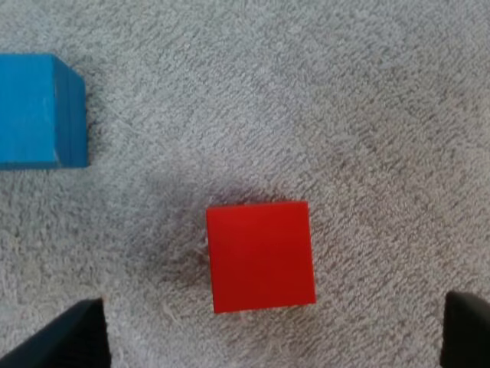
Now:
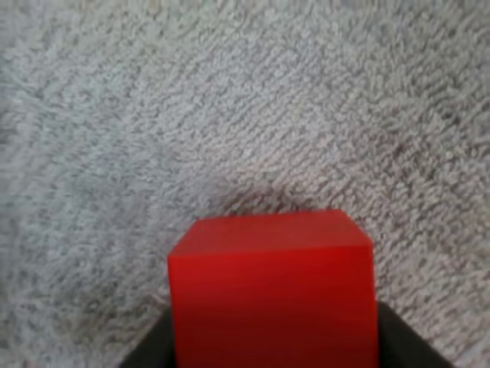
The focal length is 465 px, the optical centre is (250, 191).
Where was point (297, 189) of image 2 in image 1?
[284, 185]
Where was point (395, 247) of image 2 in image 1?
[341, 221]
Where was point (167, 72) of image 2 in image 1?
[209, 113]
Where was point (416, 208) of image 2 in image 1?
[352, 198]
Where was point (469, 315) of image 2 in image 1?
[384, 263]
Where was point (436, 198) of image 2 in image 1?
[364, 193]
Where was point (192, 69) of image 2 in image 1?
[224, 112]
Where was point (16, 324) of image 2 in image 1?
[98, 270]
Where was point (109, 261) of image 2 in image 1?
[165, 227]
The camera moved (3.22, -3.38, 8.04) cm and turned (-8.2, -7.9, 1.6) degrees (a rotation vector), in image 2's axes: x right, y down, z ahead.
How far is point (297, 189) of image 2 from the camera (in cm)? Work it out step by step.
Same point in image 1: (284, 185)
Lens distortion: small
With the camera's turn undone = (284, 185) rotated by (8.2, 7.9, -1.6) degrees = (349, 115)
Shift in y = 115 - 189 = -74 px
Pixels from centre = 115 - 191 = -76 px
Depth = (focal length * move down - pixels from centre * move ahead) / shift = (465 * (-3.38) - (-76) * 8.04) / (-74) = (-1571.7 - (-611.04)) / (-74) = -960.66 / (-74) = 13.0 cm
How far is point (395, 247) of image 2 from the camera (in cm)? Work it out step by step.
Same point in image 1: (341, 221)
Lens distortion: small
With the camera's turn undone = (341, 221) rotated by (8.2, 7.9, -1.6) degrees = (410, 151)
Shift in y = 151 - 247 = -96 px
Pixels from centre = 151 - 191 = -40 px
Depth = (focal length * move down - pixels from centre * move ahead) / shift = (465 * (-3.38) - (-40) * 8.04) / (-96) = (-1571.7 - (-321.6)) / (-96) = -1250.1 / (-96) = 13.0 cm
